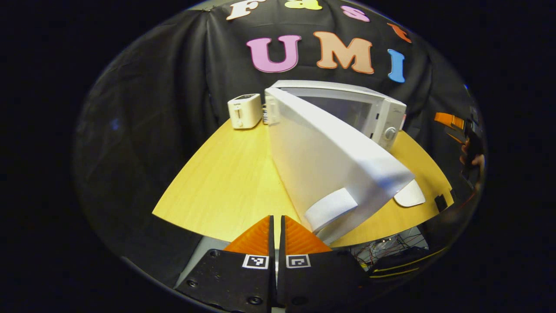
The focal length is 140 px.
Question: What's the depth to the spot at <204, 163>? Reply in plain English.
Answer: Depth: 44.0cm.

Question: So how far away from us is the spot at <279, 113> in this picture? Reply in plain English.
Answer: Roughly 23.1cm from the viewpoint.

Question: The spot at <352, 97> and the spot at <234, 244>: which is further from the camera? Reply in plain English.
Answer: The spot at <352, 97> is farther.

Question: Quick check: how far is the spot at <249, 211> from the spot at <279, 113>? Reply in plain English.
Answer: That's roughly 24.3cm.

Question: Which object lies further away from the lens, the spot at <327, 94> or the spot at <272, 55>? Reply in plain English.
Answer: The spot at <272, 55> is the more distant one.

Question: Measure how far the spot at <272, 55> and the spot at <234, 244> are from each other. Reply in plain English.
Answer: Close to 92.0cm.

